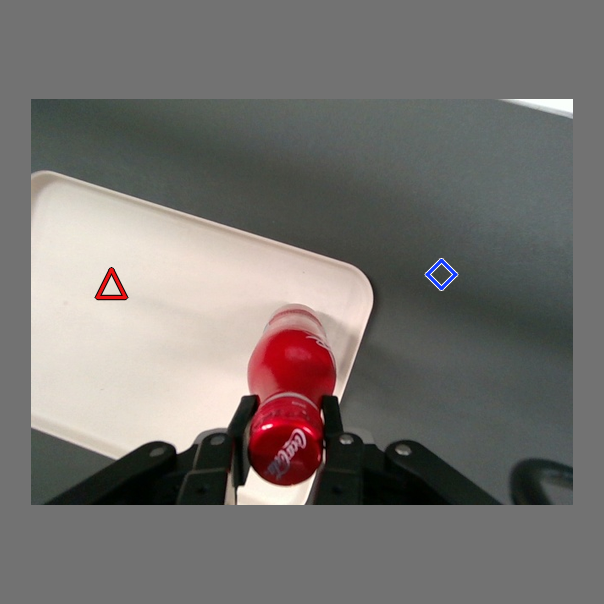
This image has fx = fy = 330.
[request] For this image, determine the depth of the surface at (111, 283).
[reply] The depth is 34cm.
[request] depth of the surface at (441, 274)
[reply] Around 31cm.
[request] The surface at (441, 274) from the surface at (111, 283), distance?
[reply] Close to 34cm.
